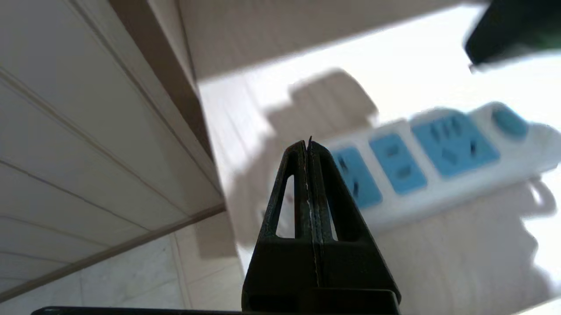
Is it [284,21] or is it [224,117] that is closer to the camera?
[224,117]

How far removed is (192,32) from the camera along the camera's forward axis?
9.47 inches

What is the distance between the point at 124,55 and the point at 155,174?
0.328 metres

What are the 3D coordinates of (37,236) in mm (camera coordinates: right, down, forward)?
(-572, 177, 669)

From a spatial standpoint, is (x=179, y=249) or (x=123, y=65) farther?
(x=179, y=249)

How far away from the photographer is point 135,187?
670 millimetres

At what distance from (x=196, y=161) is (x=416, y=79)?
1.875 ft

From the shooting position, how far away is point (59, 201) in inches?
23.56

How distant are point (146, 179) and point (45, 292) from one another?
545mm

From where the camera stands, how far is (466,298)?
143 mm

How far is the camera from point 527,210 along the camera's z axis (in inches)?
6.18

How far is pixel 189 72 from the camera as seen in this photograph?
0.225 m

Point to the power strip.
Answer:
(438,161)

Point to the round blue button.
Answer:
[508, 123]

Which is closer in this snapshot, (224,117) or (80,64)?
(224,117)

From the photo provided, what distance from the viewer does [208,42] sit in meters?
0.234

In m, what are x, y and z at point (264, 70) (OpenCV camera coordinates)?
(-0.012, -0.068, 0.214)

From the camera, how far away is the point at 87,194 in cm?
61.4

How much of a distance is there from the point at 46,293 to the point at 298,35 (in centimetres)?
105.5
